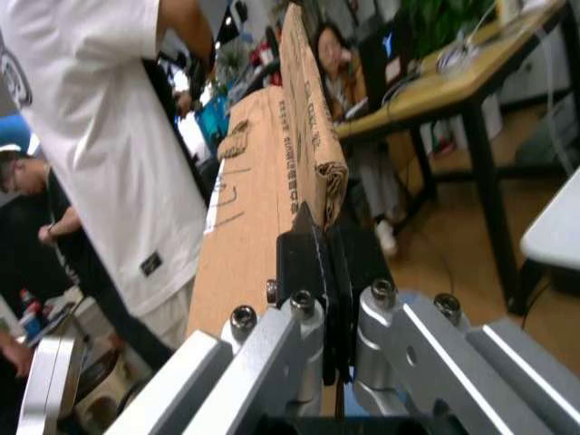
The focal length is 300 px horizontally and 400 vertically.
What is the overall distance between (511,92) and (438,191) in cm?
101.8

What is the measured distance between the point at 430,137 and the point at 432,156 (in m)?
0.140

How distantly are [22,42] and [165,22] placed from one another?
0.982 feet

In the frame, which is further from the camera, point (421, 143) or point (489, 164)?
point (421, 143)

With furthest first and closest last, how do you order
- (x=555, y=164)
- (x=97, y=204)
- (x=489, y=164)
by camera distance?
(x=555, y=164) > (x=489, y=164) > (x=97, y=204)

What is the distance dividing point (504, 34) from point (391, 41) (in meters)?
0.443

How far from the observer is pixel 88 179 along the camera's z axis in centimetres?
71.3

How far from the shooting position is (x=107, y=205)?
2.403ft

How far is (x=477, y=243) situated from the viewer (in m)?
1.566

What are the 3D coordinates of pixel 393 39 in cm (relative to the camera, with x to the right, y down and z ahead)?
(50.5, -64.0, 139.0)

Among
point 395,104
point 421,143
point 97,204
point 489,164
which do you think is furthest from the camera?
point 421,143

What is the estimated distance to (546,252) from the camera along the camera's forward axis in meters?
0.287

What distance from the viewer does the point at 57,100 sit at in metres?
0.661

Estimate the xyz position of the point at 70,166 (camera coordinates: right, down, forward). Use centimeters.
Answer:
(-52.2, -9.5, 70.0)

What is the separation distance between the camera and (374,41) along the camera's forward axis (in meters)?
1.342

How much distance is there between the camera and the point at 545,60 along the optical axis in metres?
2.136

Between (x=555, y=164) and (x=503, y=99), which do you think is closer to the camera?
(x=555, y=164)

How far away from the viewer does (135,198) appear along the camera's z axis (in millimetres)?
746

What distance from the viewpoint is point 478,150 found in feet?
3.281

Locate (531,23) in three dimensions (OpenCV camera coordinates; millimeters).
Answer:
(893, -538, 1069)

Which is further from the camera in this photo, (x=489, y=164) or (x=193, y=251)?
(x=489, y=164)

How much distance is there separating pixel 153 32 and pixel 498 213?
45.76 inches

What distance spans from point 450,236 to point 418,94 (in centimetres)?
82.5
